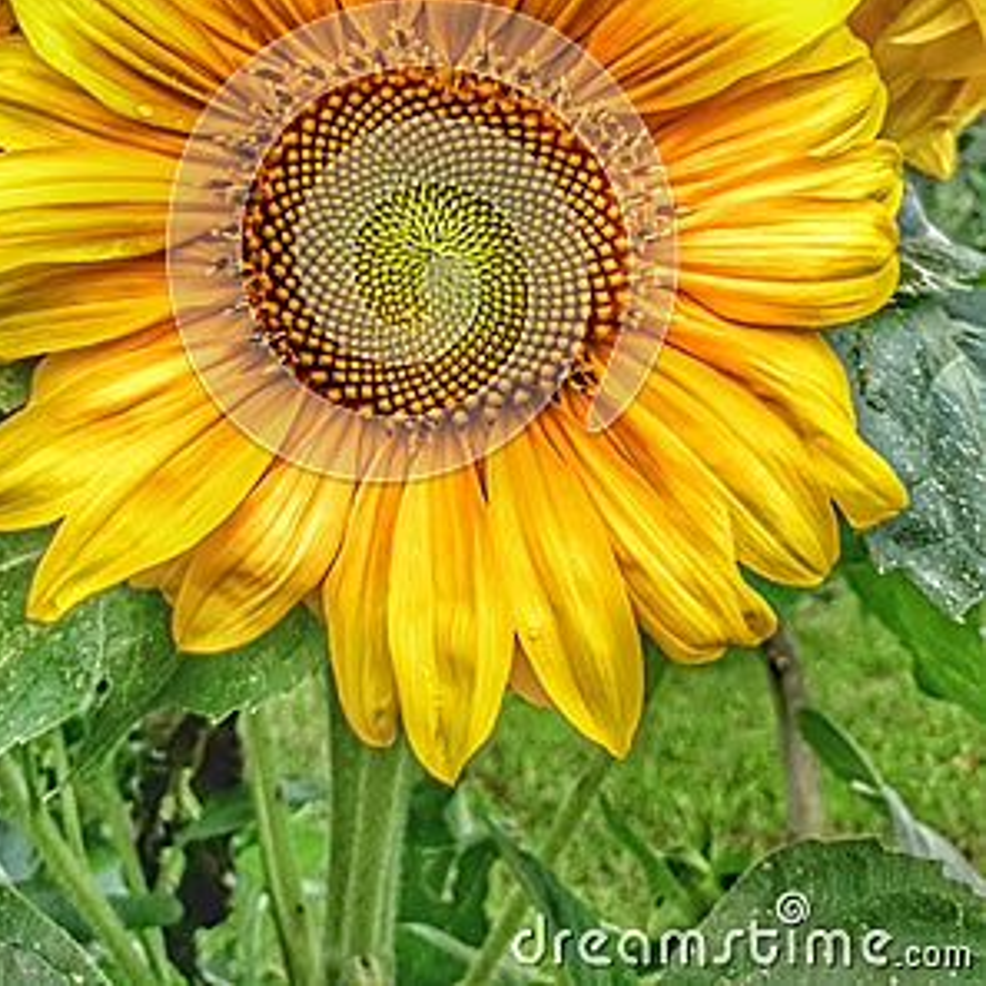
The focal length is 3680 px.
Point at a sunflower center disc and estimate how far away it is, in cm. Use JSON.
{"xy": [416, 240], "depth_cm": 64.1}
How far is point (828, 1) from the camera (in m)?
0.627
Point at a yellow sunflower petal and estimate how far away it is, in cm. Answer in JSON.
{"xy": [566, 592], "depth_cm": 62.4}
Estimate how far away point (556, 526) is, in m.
0.627
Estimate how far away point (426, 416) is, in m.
0.643
